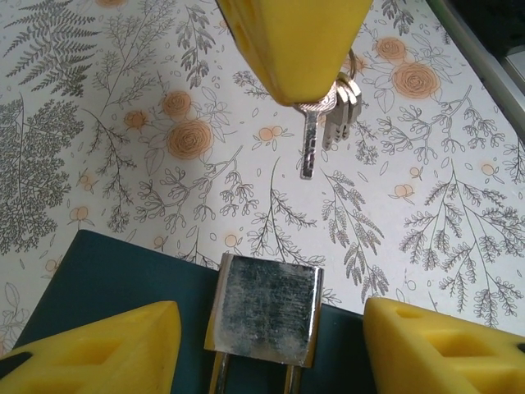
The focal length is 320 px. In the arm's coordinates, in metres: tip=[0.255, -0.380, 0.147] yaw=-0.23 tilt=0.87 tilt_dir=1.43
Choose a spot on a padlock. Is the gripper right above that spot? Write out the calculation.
Padlock: pixel (264, 317)
Where the gripper would land: (271, 314)
Gap right in the image ≈ -0.001 m
Gap up in the image ≈ -0.001 m
Image right, in the arm's axes = (cos(yaw), sin(yaw)) = (cos(-0.23), sin(-0.23)) = (0.974, -0.228)
Image up, in the arm's axes = (-sin(yaw), cos(yaw)) = (0.228, 0.974)
Move = gap right × image right + gap up × image up = -0.001 × (0.974, -0.228) + (-0.001) × (0.228, 0.974) = (-0.001, -0.001) m
New position = tip + move = (0.255, -0.380) + (-0.001, -0.001) = (0.254, -0.381) m
Distance to move = √((-0.001)² + (-0.001)²) = 0.001 m
Lined up (within 0.02 m)? 0.001 < 0.02, so yes
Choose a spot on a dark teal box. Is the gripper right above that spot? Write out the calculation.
Dark teal box: pixel (107, 275)
Where the gripper would land: (271, 314)
Gap right in the image ≈ -0.055 m
Gap up in the image ≈ 0.014 m
Image right, in the arm's axes = (cos(yaw), sin(yaw)) = (cos(-0.23), sin(-0.23)) = (0.974, -0.228)
Image up, in the arm's axes = (-sin(yaw), cos(yaw)) = (0.228, 0.974)
Move = gap right × image right + gap up × image up = -0.055 × (0.974, -0.228) + 0.014 × (0.228, 0.974) = (-0.050, 0.026) m
New position = tip + move = (0.255, -0.380) + (-0.050, 0.026) = (0.205, -0.354) m
Distance to move = √((-0.050)² + 0.026²) = 0.056 m
Lined up (within 0.02 m)? 0.056 ≥ 0.02, so no
